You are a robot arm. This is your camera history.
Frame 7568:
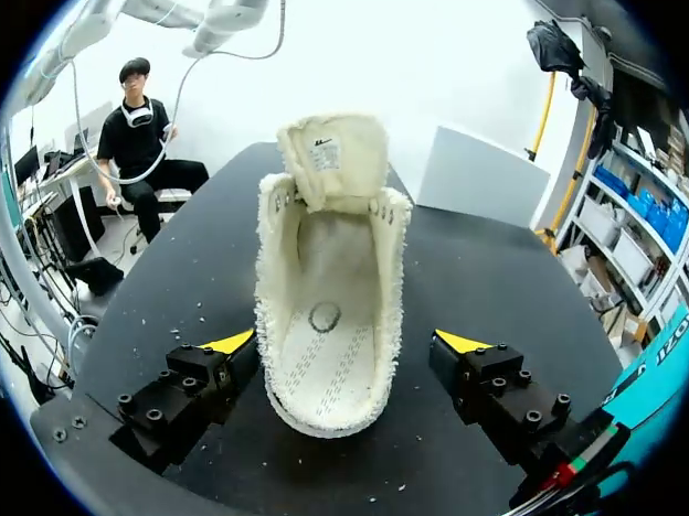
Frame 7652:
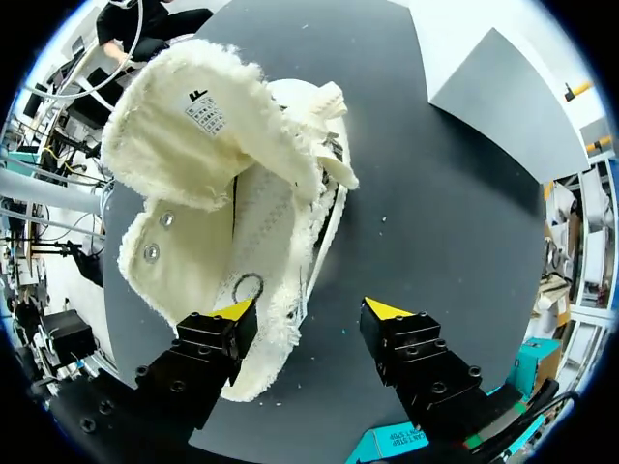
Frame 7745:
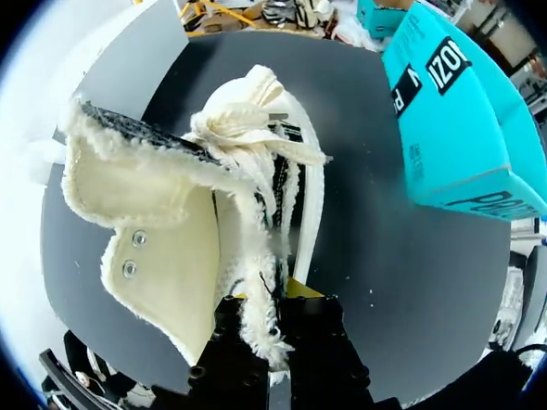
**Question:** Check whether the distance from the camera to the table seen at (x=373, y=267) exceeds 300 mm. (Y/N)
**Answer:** N

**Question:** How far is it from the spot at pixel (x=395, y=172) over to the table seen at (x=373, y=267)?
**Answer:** 124 mm

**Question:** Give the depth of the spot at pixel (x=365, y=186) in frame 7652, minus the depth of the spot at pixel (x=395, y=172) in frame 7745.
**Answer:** -45 mm

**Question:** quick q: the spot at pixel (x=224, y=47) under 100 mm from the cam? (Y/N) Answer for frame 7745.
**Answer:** N

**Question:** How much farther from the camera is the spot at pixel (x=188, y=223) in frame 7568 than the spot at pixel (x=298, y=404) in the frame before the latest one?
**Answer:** 99 mm

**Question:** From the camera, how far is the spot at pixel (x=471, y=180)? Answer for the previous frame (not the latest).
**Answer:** 176 mm

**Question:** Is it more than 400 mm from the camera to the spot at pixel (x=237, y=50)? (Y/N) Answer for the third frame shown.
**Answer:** N

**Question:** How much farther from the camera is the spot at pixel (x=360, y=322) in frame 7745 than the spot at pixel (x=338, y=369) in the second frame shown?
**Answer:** 29 mm

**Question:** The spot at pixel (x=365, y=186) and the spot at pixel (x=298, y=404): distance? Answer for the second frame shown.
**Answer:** 232 mm

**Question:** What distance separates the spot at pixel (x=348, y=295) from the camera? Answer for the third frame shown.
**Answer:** 197 mm

